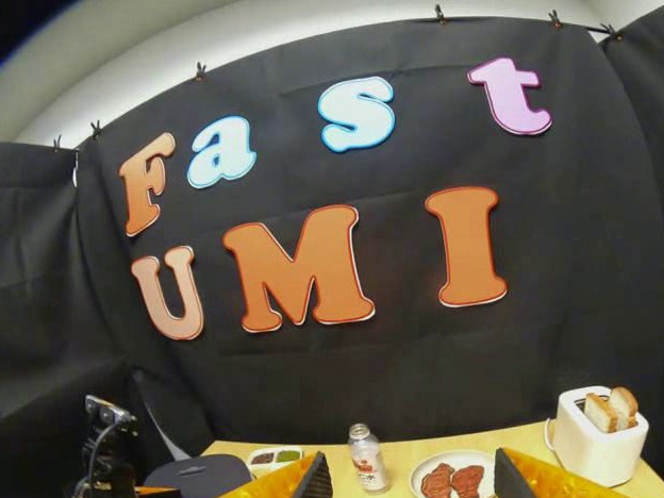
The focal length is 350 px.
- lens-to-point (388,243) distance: 779mm
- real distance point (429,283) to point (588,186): 490mm
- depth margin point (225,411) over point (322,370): 129mm
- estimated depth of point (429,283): 755mm
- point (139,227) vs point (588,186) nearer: point (588,186)
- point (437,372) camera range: 750mm
